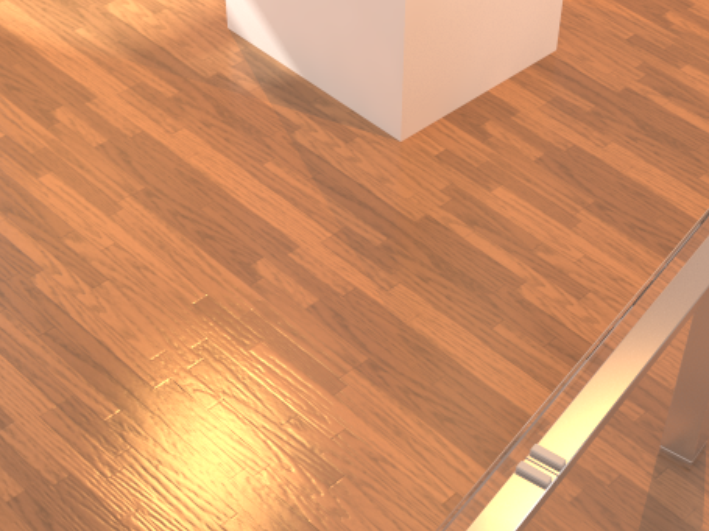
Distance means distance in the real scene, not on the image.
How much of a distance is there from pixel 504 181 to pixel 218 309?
837 millimetres

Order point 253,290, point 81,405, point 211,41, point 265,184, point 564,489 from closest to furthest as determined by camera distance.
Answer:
point 564,489 → point 81,405 → point 253,290 → point 265,184 → point 211,41

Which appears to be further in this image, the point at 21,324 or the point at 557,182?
the point at 557,182

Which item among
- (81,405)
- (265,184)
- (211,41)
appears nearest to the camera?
(81,405)

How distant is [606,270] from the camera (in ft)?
10.9

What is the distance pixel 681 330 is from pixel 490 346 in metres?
1.03

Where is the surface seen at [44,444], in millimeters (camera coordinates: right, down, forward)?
(-641, 374, 2923)

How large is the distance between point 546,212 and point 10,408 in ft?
4.50

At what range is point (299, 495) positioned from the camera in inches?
111

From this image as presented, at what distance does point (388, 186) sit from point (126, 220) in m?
0.65

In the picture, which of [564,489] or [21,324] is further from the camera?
[21,324]

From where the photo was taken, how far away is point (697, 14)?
413 centimetres

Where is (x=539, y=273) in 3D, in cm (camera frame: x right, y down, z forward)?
(45, 2, 331)

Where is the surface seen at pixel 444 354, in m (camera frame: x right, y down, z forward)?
(0.20, 0.20, 3.11)

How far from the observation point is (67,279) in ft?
10.8

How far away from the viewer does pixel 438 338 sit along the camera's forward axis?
315 cm

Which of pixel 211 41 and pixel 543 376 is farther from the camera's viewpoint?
pixel 211 41

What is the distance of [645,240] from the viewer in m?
3.39

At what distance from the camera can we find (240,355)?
10.2 feet

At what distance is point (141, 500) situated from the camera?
2.82m

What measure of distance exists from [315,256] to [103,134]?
2.35 ft

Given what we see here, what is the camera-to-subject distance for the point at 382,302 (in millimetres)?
3230

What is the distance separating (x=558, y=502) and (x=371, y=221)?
163 cm
